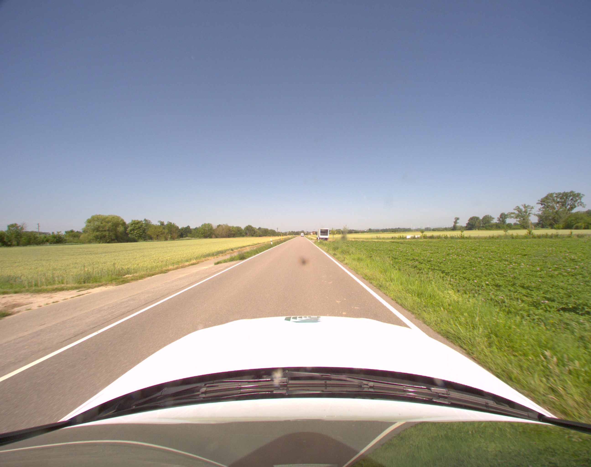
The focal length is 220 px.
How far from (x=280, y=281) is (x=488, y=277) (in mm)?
7130

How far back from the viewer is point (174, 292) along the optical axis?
21.1 feet

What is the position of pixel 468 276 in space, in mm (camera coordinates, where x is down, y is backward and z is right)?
(1479, -7556, 5766)

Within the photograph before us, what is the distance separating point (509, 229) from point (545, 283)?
212 ft

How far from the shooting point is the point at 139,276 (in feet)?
35.2

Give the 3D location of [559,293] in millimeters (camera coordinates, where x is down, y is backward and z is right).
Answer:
(1389, -5046, 5933)

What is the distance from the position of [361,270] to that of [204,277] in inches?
241

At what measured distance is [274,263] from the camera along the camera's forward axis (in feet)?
37.6

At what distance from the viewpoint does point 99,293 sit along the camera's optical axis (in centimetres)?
793

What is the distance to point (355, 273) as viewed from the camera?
322 inches

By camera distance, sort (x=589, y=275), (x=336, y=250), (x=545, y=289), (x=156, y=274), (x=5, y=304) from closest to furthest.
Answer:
1. (x=545, y=289)
2. (x=5, y=304)
3. (x=589, y=275)
4. (x=156, y=274)
5. (x=336, y=250)

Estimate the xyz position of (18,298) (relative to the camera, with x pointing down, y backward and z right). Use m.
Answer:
(2.42, -8.20, -10.44)

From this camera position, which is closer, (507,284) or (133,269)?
(507,284)

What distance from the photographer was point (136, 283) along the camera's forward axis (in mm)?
9686

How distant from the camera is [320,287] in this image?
617 cm

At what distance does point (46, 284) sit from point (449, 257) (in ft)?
66.9

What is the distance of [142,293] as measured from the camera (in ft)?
23.9

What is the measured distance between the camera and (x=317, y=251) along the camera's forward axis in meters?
19.1

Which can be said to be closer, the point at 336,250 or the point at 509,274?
the point at 509,274

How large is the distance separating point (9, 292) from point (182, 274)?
633 cm

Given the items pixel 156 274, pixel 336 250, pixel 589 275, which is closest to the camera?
pixel 589 275

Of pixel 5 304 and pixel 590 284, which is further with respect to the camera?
pixel 5 304

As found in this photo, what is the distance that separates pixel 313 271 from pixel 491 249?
62.6 ft
